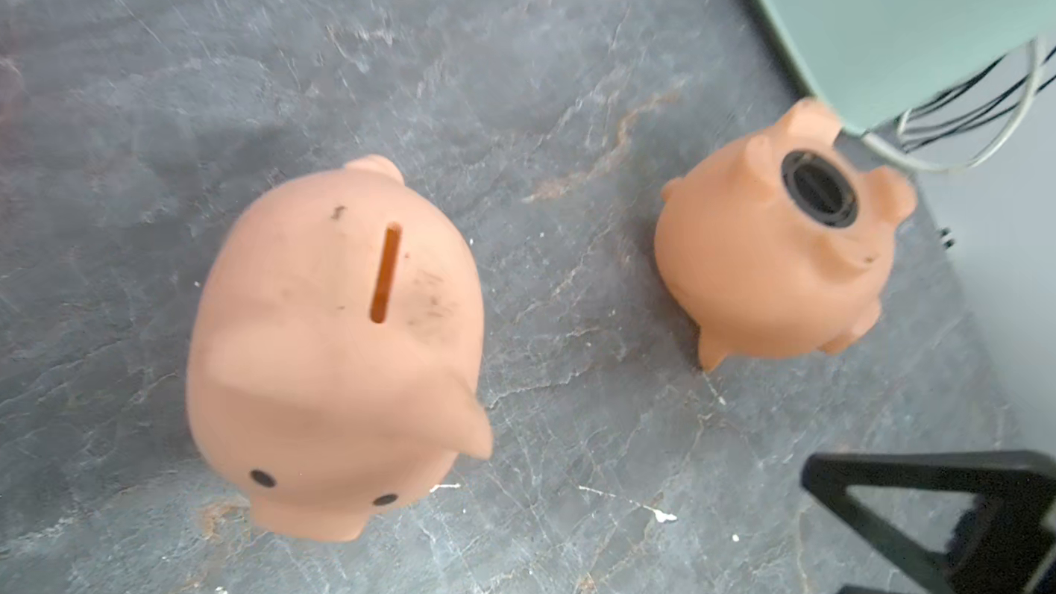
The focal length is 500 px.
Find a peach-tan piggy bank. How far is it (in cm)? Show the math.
Pixel: (338, 339)
Edge pixels: (249, 207), (424, 495)
Size in pixels = sqrt((424 - 249)^2 + (495 - 207)^2) = 337 px
Real size: about 10.0 cm
Depth = focal length * real size / size in pixels = 500 * 10.0 / 337 = 14.8 cm
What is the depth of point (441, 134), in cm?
28.4
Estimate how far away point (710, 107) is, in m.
0.377
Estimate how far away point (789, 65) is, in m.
0.416
